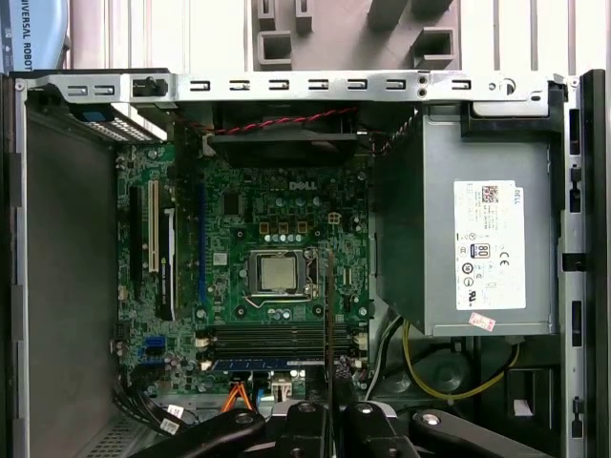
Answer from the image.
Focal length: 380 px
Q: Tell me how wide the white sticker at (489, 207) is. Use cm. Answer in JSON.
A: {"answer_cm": 4.1}
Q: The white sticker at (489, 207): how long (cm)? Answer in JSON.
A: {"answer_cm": 7.7}
